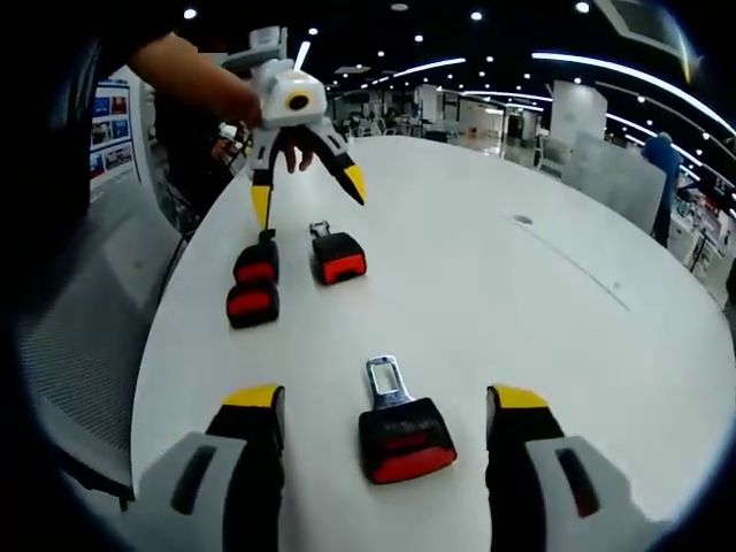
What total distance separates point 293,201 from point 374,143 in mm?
927

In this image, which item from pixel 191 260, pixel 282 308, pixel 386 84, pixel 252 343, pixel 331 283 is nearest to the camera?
pixel 252 343

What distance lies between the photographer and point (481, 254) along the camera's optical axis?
291 mm

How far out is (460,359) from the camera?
0.581 feet

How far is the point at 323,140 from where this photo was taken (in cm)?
24.6

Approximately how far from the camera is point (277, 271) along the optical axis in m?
0.260

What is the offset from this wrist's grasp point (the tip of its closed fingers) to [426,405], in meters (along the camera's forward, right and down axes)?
(-0.001, 0.024, 0.009)

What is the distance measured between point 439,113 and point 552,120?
2850 mm

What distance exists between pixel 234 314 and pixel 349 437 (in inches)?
5.69

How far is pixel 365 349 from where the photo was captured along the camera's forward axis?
0.190 meters

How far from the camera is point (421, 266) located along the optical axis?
0.275 metres

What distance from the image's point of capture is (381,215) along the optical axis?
388 millimetres

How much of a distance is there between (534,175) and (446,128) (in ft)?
17.336

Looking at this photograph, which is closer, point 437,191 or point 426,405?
point 426,405

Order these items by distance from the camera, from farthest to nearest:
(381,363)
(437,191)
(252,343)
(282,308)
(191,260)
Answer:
(437,191)
(191,260)
(282,308)
(252,343)
(381,363)

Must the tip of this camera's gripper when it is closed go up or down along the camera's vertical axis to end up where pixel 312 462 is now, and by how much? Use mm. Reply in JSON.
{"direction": "down", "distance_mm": 52}

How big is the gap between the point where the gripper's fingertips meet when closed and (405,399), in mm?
21

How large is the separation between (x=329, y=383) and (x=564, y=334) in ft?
0.729

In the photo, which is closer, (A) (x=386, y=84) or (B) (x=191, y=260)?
(B) (x=191, y=260)

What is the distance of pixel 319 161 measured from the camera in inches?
32.81

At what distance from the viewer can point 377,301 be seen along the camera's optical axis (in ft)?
0.760

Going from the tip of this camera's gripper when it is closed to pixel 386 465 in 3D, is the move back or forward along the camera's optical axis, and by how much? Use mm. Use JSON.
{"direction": "back", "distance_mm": 28}

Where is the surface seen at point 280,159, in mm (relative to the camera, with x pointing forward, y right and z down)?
(985, -460, -583)

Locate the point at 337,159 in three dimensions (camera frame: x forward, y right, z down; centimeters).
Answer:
(24.9, -4.5, -13.9)

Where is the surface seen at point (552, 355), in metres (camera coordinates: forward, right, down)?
(0.168, 0.157, 0.066)

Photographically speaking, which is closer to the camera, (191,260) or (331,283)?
(331,283)

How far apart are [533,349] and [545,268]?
0.148 metres
